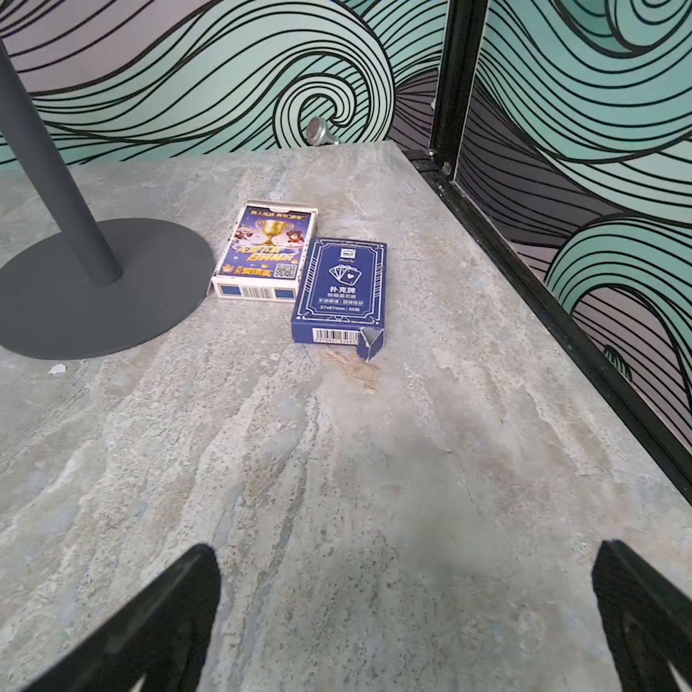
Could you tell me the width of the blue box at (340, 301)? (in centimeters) 6.1
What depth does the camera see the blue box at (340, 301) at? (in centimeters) 27.2
